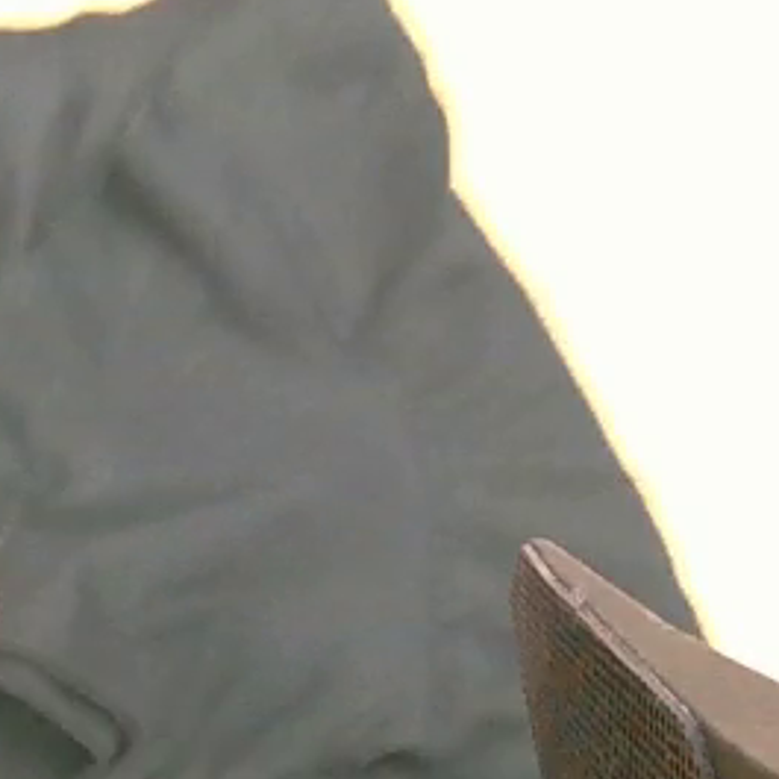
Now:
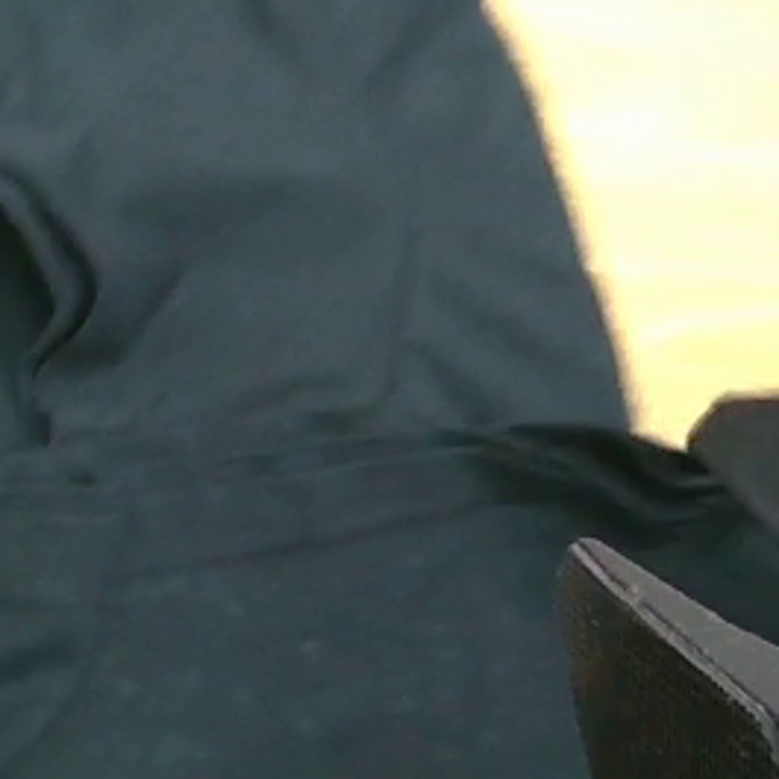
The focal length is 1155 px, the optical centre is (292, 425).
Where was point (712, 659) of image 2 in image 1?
on the gripper
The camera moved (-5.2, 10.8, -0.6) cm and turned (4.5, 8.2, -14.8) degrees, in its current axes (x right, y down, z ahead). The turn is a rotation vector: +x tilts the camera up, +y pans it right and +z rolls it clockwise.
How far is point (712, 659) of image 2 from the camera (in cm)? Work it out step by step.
In image 1: it moves with the camera, so can't triangulate
Depth by eye ≈ 10.1 cm
